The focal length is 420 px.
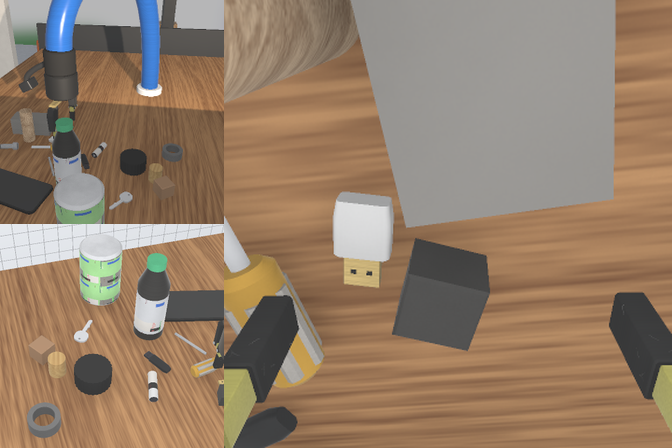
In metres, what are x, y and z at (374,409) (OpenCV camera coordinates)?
(-0.031, 0.079, 0.181)

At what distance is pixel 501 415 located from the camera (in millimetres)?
181

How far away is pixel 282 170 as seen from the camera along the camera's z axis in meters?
0.132

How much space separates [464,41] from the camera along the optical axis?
72 millimetres

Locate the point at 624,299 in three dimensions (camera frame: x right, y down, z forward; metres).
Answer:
(0.051, 0.022, 0.121)

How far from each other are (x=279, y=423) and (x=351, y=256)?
9.1 centimetres

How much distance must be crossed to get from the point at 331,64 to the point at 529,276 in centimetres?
9.2

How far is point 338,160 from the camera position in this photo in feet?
0.426

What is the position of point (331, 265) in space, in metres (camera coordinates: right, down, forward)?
(-0.041, 0.015, 0.148)

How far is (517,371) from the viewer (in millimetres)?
168

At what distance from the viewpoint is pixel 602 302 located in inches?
5.96

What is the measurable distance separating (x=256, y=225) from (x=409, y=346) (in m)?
0.072

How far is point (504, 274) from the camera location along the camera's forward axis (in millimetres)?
147

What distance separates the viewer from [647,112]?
0.120 m

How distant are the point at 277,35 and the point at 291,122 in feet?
0.227

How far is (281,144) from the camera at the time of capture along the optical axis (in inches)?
5.04
